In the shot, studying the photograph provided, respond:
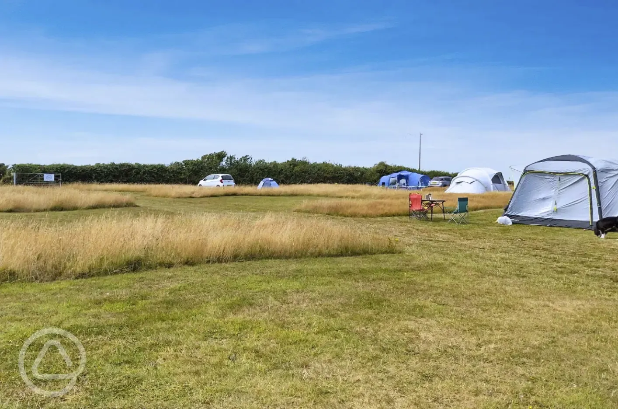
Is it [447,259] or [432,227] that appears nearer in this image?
[447,259]

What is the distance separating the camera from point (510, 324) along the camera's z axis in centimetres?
468

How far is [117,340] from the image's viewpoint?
4.02 metres

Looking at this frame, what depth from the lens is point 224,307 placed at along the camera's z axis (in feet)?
16.5

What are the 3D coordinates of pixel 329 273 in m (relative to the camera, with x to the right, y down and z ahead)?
(0.30, 1.00, 6.89)

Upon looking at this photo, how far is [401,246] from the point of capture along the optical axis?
9617 mm

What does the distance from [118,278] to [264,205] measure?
45.5 ft

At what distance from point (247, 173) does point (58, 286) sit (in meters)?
34.3

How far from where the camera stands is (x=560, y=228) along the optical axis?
13.5 meters

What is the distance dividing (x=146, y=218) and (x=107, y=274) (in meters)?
3.54

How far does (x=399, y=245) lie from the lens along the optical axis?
9.62m

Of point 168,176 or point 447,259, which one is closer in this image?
point 447,259

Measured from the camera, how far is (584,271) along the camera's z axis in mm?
7516

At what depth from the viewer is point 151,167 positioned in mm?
36656

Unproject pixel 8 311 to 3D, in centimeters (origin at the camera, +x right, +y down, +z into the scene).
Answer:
(-303, 107, 475)

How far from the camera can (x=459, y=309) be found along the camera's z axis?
5.14m

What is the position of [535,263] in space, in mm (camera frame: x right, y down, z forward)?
(3905, 1011, 8148)

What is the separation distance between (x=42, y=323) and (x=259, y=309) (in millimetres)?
2040

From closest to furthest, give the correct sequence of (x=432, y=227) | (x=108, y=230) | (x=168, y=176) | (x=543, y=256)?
(x=108, y=230) → (x=543, y=256) → (x=432, y=227) → (x=168, y=176)

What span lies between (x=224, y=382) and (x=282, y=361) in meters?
0.54

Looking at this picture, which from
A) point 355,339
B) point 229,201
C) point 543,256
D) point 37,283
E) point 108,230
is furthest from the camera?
point 229,201

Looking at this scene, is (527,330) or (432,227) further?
(432,227)

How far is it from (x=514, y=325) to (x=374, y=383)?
2059 millimetres
